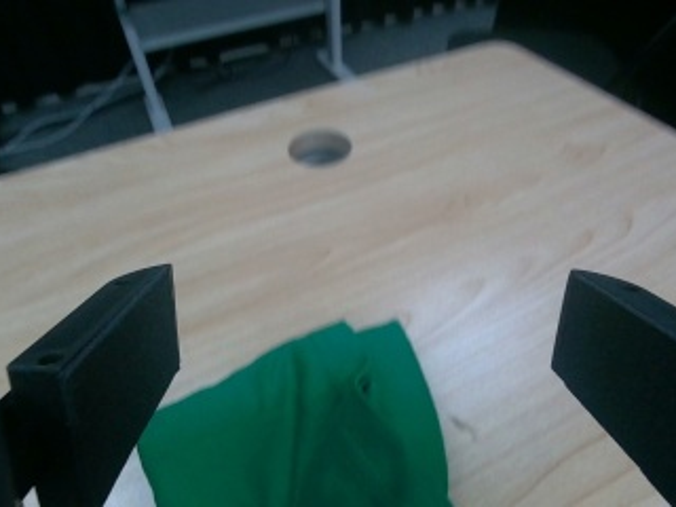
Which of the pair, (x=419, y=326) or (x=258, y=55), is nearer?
(x=419, y=326)

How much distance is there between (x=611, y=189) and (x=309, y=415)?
0.862ft

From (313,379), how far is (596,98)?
0.36 meters

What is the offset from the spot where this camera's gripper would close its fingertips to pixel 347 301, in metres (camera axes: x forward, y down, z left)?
(0.145, 0.019, 0.000)

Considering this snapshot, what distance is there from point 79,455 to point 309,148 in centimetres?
31.9

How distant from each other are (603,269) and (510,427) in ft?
0.39

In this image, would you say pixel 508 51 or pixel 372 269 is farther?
pixel 508 51

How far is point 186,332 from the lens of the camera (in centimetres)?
24.7

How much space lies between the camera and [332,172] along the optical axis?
0.34 metres

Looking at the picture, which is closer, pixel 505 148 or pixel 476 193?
pixel 476 193

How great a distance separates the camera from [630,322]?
7.8 centimetres

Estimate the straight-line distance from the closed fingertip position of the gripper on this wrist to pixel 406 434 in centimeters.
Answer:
9.6

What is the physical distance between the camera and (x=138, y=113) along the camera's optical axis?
1.69m

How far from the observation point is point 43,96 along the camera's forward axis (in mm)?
1762

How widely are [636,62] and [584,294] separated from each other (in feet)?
2.97

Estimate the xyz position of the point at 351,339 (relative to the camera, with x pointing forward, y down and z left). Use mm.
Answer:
(209, 39, -6)

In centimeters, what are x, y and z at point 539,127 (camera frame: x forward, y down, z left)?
(37.1, -10.1, -16.1)

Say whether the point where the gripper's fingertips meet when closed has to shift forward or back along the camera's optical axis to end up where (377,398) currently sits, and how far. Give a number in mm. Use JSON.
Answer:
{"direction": "forward", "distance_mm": 75}

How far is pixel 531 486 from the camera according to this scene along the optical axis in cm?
19.2

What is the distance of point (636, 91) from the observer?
84.5 centimetres

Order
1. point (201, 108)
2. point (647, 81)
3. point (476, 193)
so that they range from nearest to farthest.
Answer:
point (476, 193)
point (647, 81)
point (201, 108)

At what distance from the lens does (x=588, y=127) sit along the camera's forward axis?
0.37 metres

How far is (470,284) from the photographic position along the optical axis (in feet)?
0.87

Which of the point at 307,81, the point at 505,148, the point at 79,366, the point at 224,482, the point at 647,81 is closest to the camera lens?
the point at 79,366

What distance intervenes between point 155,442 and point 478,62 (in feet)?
1.42

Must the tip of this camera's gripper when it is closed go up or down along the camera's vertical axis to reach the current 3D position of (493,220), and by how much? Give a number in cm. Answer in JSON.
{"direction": "up", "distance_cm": 2.9}

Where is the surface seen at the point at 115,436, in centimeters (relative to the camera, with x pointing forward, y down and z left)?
(7.0, 2.8, 3.5)
